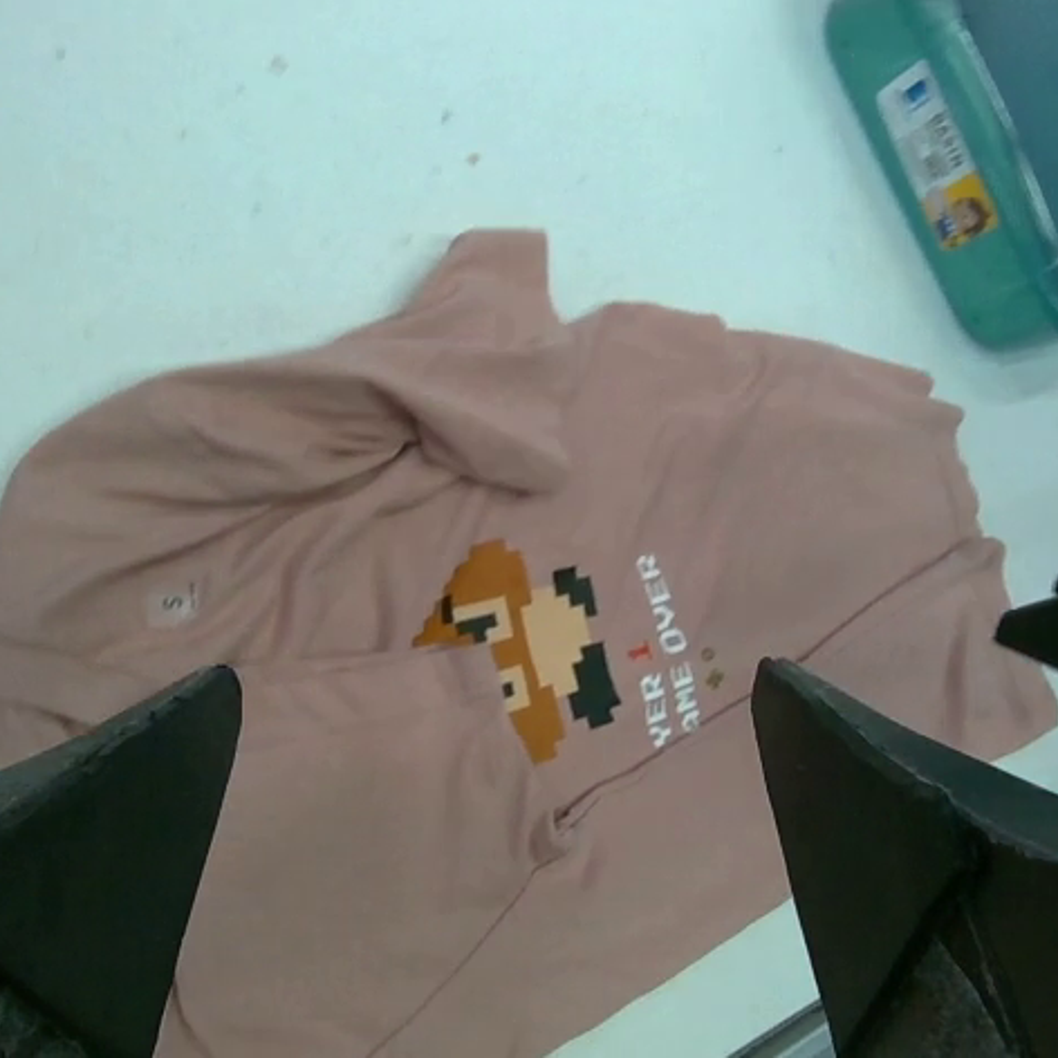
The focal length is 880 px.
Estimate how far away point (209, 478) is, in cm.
35.8
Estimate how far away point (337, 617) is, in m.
0.38
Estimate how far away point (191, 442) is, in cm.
35.2
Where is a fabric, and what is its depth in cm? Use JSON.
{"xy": [494, 548], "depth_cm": 42.7}
